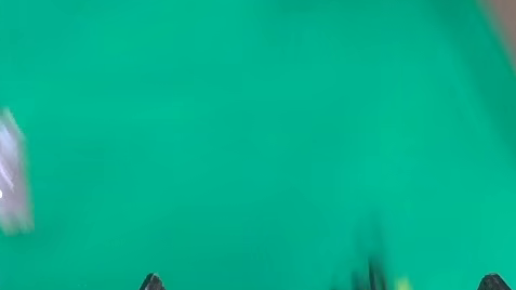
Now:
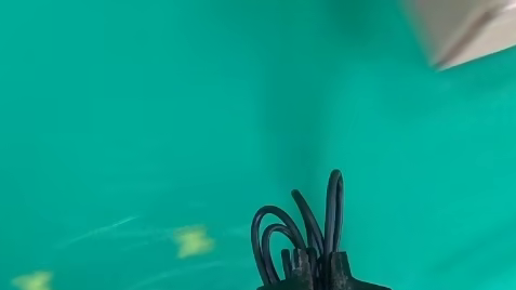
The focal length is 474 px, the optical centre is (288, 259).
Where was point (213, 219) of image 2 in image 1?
[416, 281]
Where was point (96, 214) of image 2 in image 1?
[338, 268]
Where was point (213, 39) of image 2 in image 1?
[418, 153]
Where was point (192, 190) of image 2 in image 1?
[401, 259]
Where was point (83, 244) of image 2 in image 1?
[329, 288]
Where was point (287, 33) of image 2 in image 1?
[469, 152]
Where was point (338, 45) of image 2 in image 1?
[506, 165]
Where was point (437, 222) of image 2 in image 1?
out of view
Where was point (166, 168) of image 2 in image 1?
[384, 241]
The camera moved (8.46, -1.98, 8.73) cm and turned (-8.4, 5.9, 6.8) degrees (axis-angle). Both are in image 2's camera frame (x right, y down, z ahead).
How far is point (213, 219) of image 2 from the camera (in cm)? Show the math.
Same point in image 1: (416, 281)
Lens distortion: small
Corrected for the turn = (416, 281) rotated by (8.4, -5.9, -6.8) degrees = (363, 199)
Disparity in x = 363 - 213 = 150 px
Pixels from centre = 363 - 288 = 75 px
Depth = (focal length * move right - pixels from centre * move ahead) / disparity = (474 * 8.46 - 75 * 8.73) / 150 = (4010.04 - 654.75) / 150 = 3355.29 / 150 = 22.4 cm
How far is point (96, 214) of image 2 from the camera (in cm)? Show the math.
Same point in image 1: (338, 268)
Lens distortion: small
Corrected for the turn = (338, 268) rotated by (8.4, -5.9, -6.8) degrees = (286, 195)
Disparity in x = 286 - 96 = 190 px
Pixels from centre = 286 - 288 = -2 px
Depth = (focal length * move right - pixels from centre * move ahead) / disparity = (474 * 8.46 - (-2) * 8.73) / 190 = (4010.04 - (-17.46)) / 190 = 4027.5 / 190 = 21.2 cm
